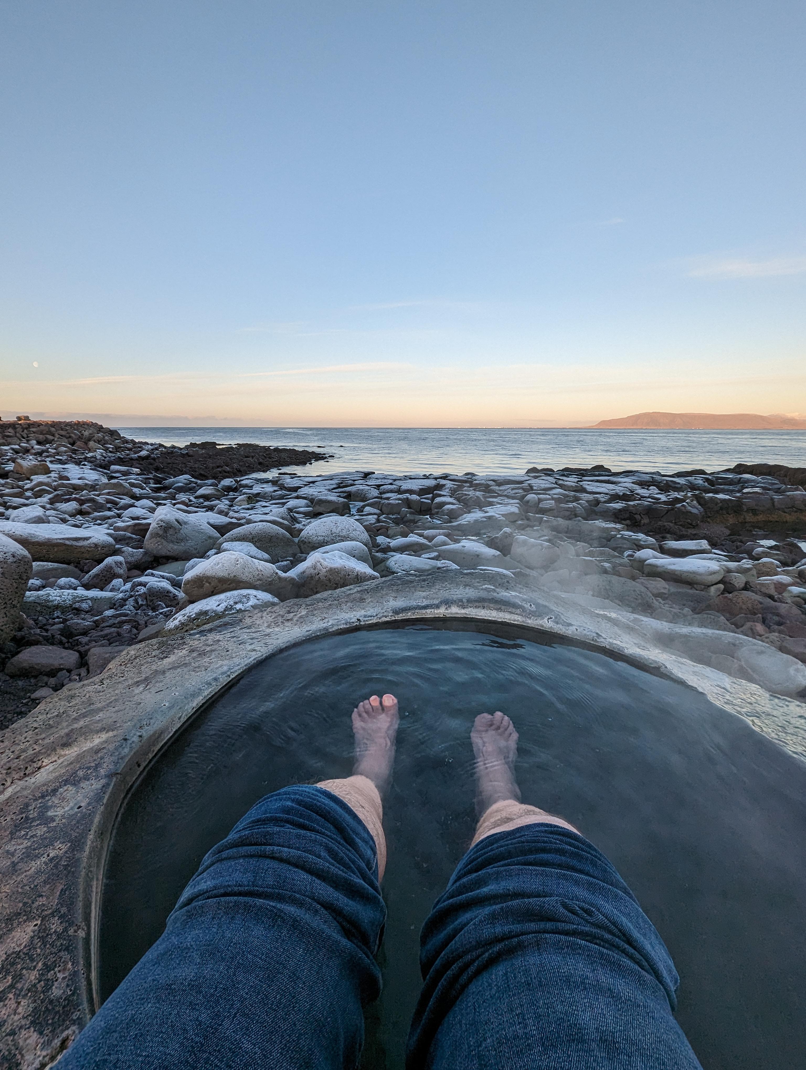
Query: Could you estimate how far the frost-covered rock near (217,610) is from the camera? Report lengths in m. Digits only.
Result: 2.14
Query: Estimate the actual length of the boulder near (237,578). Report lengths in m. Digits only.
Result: 0.49
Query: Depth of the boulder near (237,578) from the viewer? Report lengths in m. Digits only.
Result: 2.47
